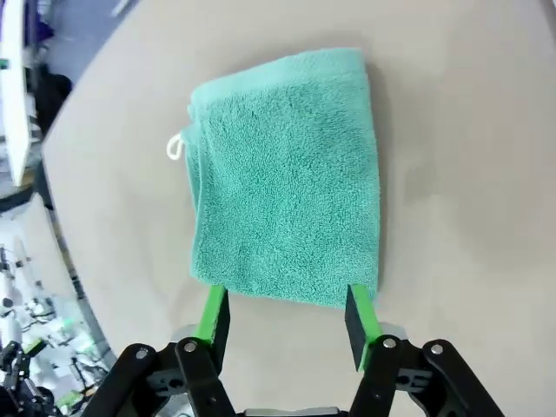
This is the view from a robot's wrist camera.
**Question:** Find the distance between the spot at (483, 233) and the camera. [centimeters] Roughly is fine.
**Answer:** 18

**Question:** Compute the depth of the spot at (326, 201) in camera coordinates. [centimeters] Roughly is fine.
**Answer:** 22

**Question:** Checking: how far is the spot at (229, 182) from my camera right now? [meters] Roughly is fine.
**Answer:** 0.26

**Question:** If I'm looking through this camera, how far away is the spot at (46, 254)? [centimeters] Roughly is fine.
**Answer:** 157

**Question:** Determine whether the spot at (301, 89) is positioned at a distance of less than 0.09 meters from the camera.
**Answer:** No

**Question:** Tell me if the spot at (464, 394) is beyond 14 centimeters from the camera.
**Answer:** No

